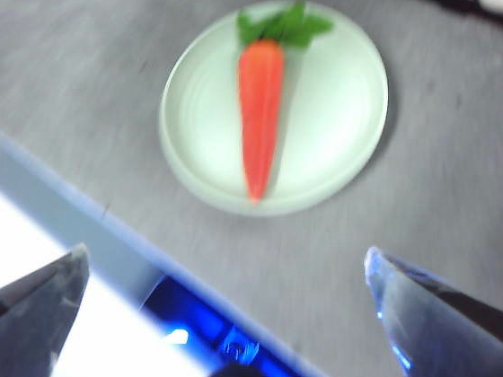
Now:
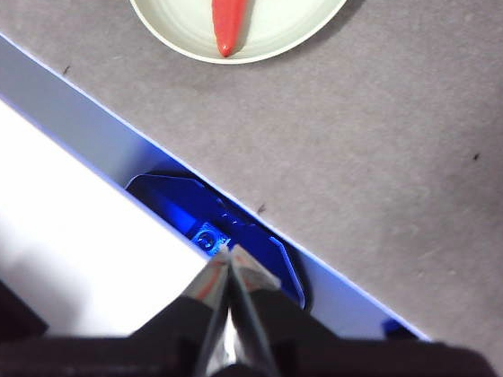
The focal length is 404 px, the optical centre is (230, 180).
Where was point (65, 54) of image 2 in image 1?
[106, 192]
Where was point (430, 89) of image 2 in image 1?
[461, 236]
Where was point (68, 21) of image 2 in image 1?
[110, 164]
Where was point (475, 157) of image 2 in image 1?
out of view
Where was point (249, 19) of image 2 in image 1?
[277, 164]
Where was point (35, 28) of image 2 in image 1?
[80, 169]
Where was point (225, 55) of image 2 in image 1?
[255, 200]
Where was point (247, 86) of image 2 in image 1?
[277, 227]
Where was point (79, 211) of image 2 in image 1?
[111, 352]
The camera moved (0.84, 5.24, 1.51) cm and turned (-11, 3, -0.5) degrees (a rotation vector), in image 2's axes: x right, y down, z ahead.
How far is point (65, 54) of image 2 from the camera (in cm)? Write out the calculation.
In image 1: (106, 192)
Lens distortion: small
With the camera's turn undone = (106, 192) rotated by (11, -3, 0.5) degrees = (81, 112)
Shift in y = 112 - 54 = 58 px
Pixels from centre = 112 - 180 = -68 px
Depth = (focal length · move down - pixels from centre · move ahead) / shift = (404 · 5.24 - (-68) · 1.51) / 58 = (2116.96 - (-102.68)) / 58 = 2219.64 / 58 = 38.3 cm
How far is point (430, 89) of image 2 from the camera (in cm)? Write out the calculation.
In image 1: (461, 236)
Lens distortion: small
With the camera's turn undone = (461, 236) rotated by (11, -3, 0.5) degrees = (432, 159)
Shift in y = 159 - 89 = 70 px
Pixels from centre = 159 - 180 = -21 px
Depth = (focal length · move down - pixels from centre · move ahead) / shift = (404 · 5.24 - (-21) · 1.51) / 70 = (2116.96 - (-31.71)) / 70 = 2148.67 / 70 = 30.7 cm
